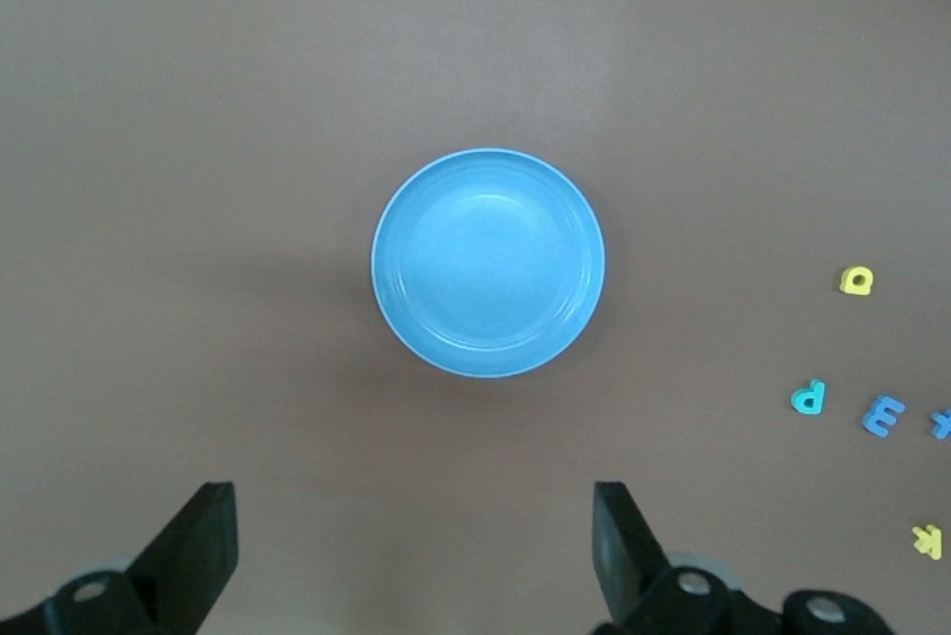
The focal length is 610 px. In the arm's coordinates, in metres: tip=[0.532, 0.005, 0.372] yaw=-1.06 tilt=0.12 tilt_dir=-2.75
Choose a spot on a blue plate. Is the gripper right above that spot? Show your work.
Blue plate: at (489, 242)
Where the gripper would land: (449, 249)
Gap right in the image ~ 0.035 m
Gap up in the image ~ 0.006 m
Image right, in the arm's axes = (cos(yaw), sin(yaw)) = (cos(-1.06), sin(-1.06)) = (0.489, -0.872)
Image up, in the arm's axes = (-sin(yaw), cos(yaw)) = (0.872, 0.489)
Move = gap right * image right + gap up * image up = 0.035 * (0.489, -0.872) + 0.006 * (0.872, 0.489) = (0.022, -0.028) m
Goal = tip + move = (0.532, 0.005) + (0.022, -0.028) = (0.554, -0.023) m
Distance to move = sqrt(0.022**2 + (-0.028)**2) = 0.036 m
Lined up (within 0.02 m)? 0.036 >= 0.02, so no
